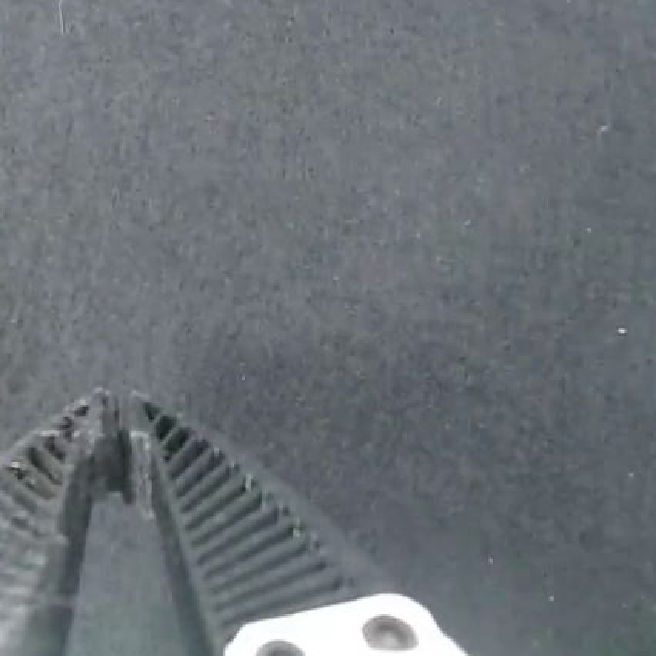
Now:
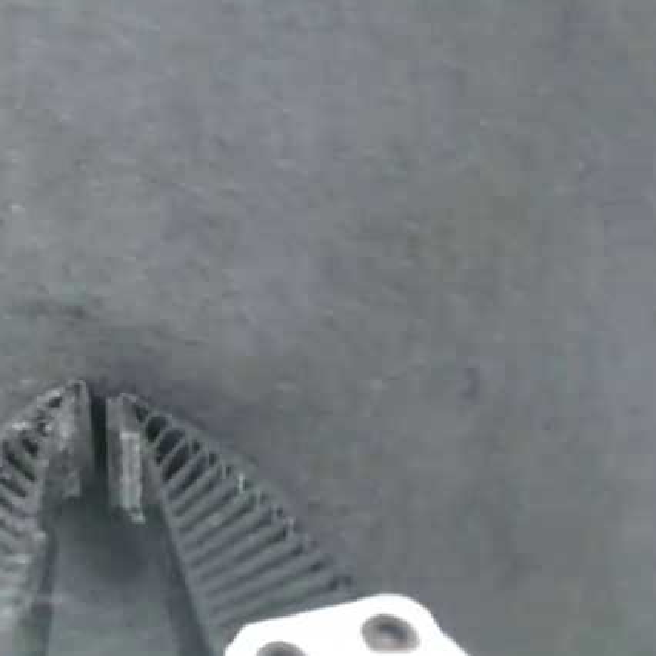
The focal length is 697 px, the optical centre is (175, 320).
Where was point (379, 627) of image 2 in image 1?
on the gripper
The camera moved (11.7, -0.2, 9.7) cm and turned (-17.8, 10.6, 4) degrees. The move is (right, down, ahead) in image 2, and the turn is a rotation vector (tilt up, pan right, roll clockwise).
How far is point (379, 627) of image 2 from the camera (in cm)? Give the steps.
Match in image 1: it moves with the camera, so can't triangulate
Estimated depth ≈ 7.8 cm
